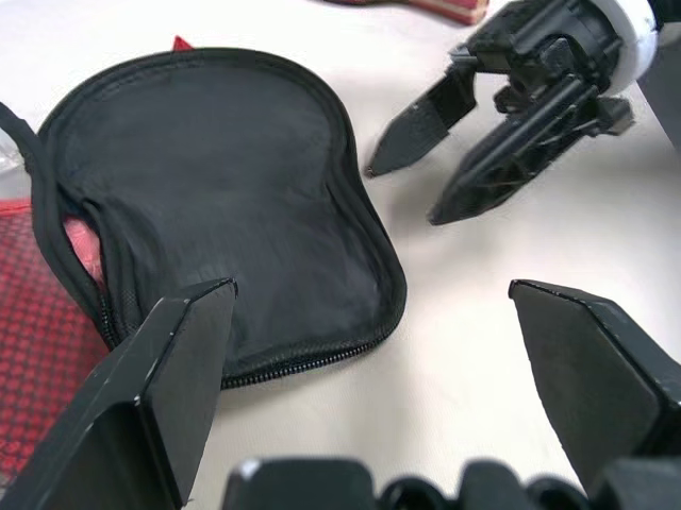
Which is further into the scene, the point at column 186, row 311 or the point at column 230, row 203?
Answer:
point at column 230, row 203
Compute the norm of the vector from the point at column 186, row 311 to the point at column 331, row 293. (Unit: inches) Leave out the unit.
Answer:
4.4
What's the length of the vector from the point at column 230, row 203 to the point at column 243, row 186 (inches)? Leave out the unit.
Answer:
0.5
